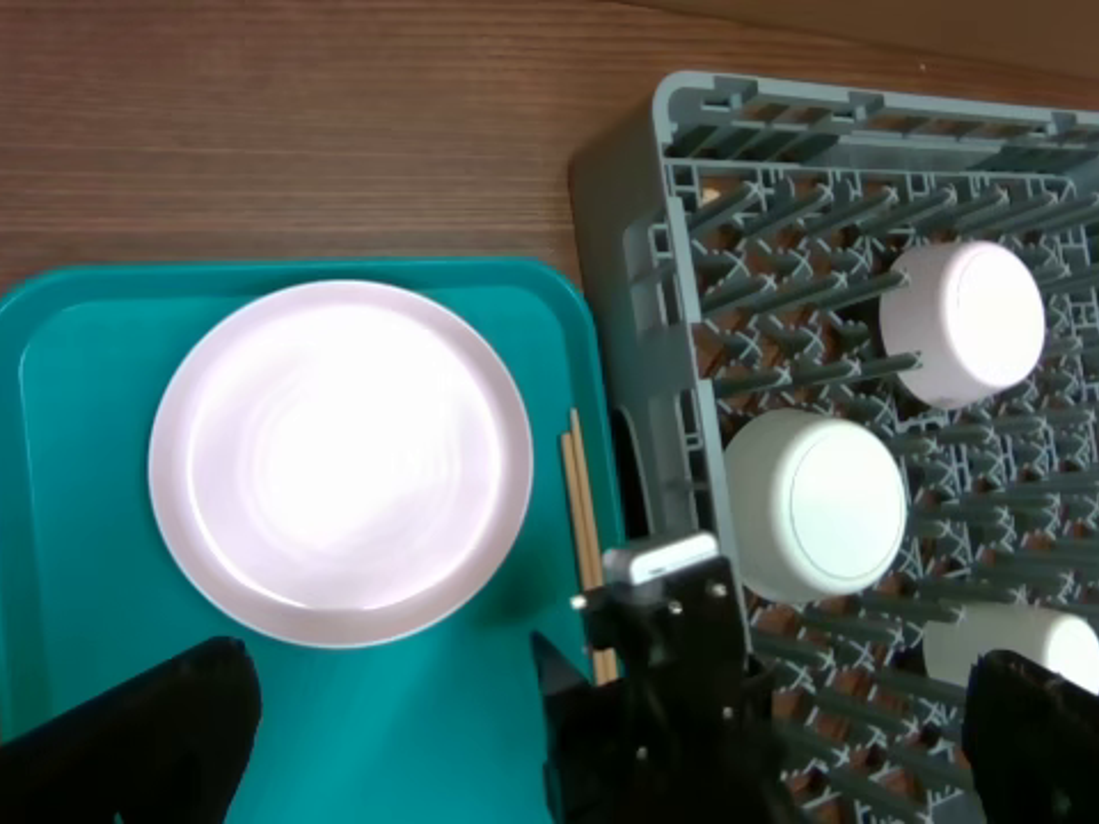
Can I get the width of the plate, in meters?
=> 0.186m
Find the distance between the teal tray and the camera. Measure in meters.
=> 0.391m
distance from camera to the plate, in meters?
=> 0.392m
I'm wondering how far the plate at pixel 340,445 is from the teal tray at pixel 399,740. Measure in meters.
=> 0.159m
